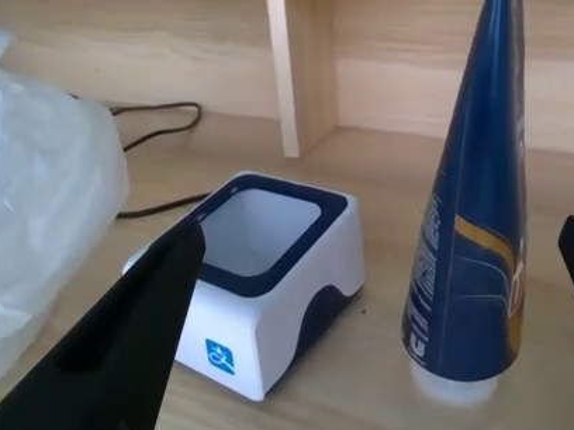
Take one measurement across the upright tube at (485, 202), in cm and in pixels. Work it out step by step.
Real size ≈ 3.2 cm
Endpoints: (429, 198), (526, 206)
Apparent size = √((526 - 429)² + (206 - 198)²) = 97 px
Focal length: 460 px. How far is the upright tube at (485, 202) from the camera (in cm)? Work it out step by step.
Distance = focal length × real size / apparent size = 460 × 3.2 / 97 = 15.2 cm
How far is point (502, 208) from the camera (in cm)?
14.8
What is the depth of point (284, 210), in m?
0.264
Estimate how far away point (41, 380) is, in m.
0.071
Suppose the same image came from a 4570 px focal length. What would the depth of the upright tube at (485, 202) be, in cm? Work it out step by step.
Distance = focal length × real size / apparent size = 4570 × 3.2 / 97 = 150.8 cm
